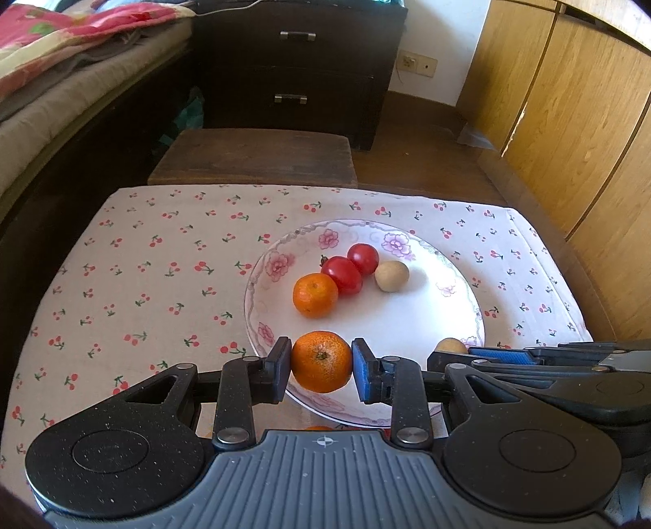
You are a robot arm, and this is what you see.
**Question:** Measuring in pixels up from the bottom edge of the photo, is the red tomato at pixel 365,256 at a lesser height than the small orange at pixel 322,359?
**Answer:** no

**Question:** With y pointing up, when moving the mouse from the red tomato at pixel 365,256 to the small orange at pixel 322,359, is the vertical offset negative or positive?
**Answer:** negative

